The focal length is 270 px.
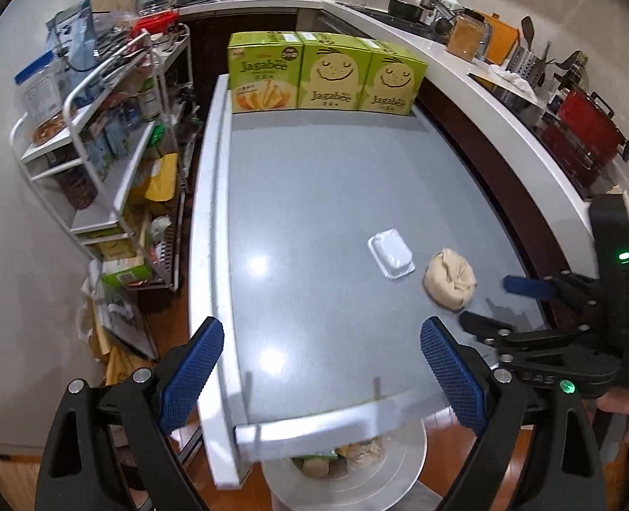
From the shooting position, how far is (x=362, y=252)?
25.2 cm

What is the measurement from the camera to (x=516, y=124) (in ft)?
0.785

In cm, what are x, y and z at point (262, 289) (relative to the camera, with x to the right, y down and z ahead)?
(-4.5, 2.9, 22.2)

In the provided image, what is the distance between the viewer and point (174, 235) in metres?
0.897

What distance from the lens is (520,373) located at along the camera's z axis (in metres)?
0.109

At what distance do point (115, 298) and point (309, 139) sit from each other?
69.6 centimetres

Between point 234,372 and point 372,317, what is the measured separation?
0.123 m

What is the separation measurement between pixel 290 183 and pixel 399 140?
0.199 m

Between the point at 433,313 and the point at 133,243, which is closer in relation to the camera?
the point at 433,313

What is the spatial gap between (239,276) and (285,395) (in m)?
0.108

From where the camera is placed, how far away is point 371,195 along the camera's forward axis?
0.293 meters

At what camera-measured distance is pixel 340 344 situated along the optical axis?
0.205m

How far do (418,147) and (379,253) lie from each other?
224 millimetres

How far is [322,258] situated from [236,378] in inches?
5.10

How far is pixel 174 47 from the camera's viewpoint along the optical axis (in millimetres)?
651

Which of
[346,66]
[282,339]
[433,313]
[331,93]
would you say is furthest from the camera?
[331,93]

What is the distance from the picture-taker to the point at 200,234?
22.1 cm

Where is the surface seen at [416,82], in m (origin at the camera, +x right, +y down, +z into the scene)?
(0.169, -0.288, 0.348)

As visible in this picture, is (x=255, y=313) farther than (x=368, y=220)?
No

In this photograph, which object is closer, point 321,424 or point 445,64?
point 321,424

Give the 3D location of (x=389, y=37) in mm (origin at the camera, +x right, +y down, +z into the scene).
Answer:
(165, -489, 424)

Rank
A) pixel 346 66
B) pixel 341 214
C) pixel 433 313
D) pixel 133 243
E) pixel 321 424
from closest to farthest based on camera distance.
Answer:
pixel 321 424 < pixel 433 313 < pixel 341 214 < pixel 346 66 < pixel 133 243

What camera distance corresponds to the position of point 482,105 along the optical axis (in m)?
0.265
